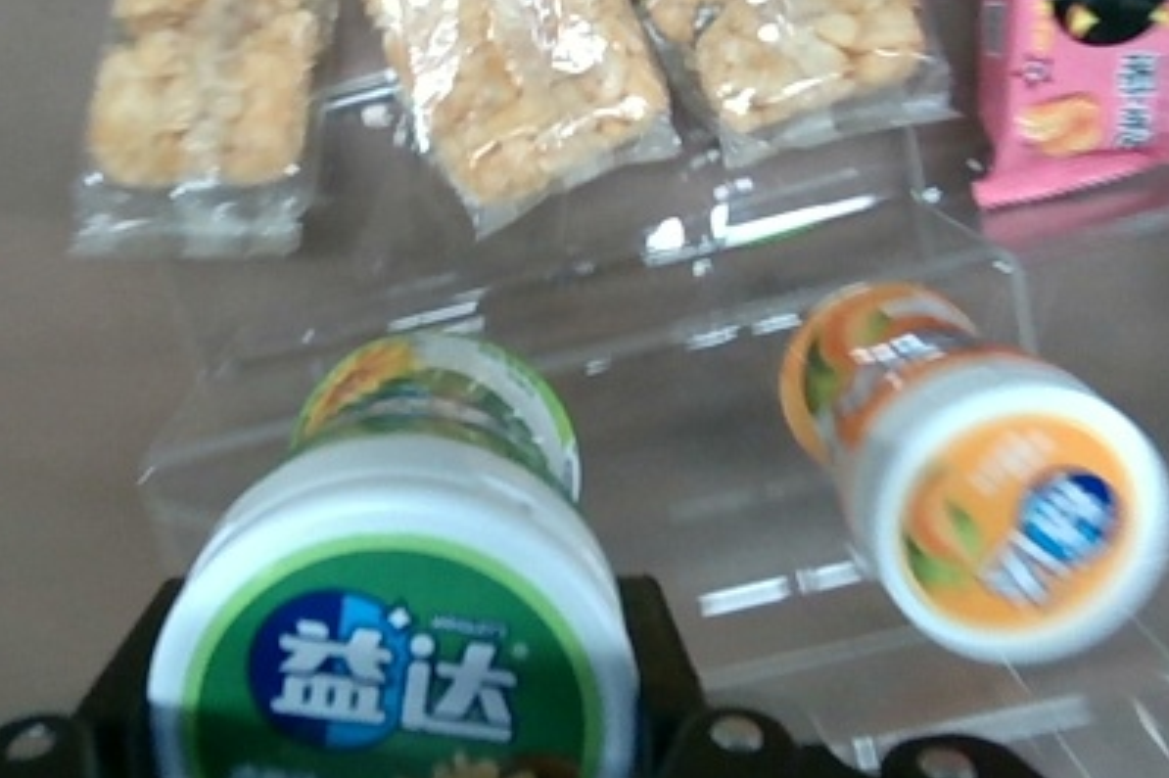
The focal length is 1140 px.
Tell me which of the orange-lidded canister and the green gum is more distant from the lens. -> orange-lidded canister
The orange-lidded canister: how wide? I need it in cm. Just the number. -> 5.2
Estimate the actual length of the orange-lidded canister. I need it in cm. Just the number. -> 9.3
